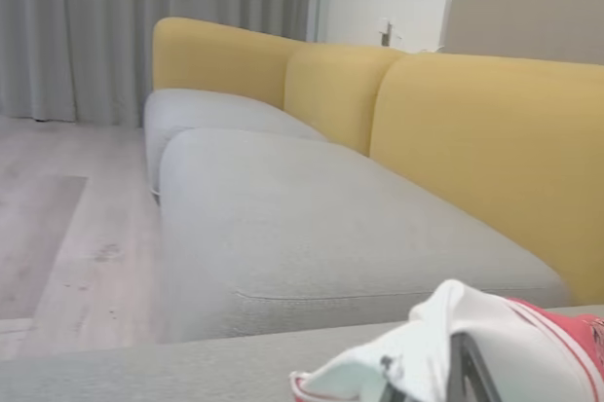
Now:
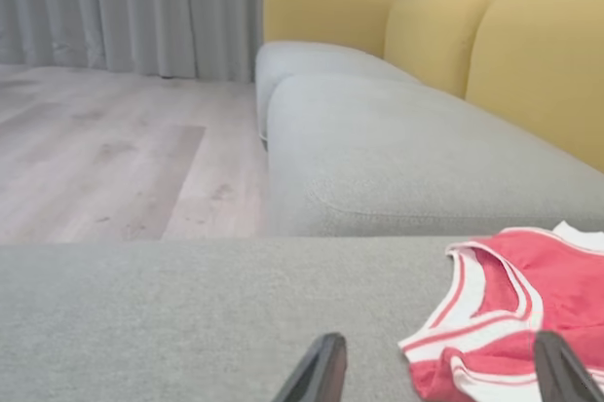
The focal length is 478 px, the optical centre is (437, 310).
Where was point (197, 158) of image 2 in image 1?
[78, 213]
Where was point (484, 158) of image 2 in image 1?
[395, 229]
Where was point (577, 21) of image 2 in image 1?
[473, 92]
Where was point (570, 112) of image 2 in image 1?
[472, 175]
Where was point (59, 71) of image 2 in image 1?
out of view
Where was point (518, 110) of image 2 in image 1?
[422, 170]
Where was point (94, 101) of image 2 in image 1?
out of view
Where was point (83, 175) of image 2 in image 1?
out of view
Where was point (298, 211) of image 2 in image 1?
[201, 295]
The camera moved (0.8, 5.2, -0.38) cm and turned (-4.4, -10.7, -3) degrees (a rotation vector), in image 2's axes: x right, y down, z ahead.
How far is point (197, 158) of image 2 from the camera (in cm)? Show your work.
Same point in image 1: (78, 213)
Lens distortion: too large to triangulate
Depth ≈ 166.2 cm
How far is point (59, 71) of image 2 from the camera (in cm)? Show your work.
Same point in image 1: out of view, so can't triangulate
Depth ≈ 267.2 cm
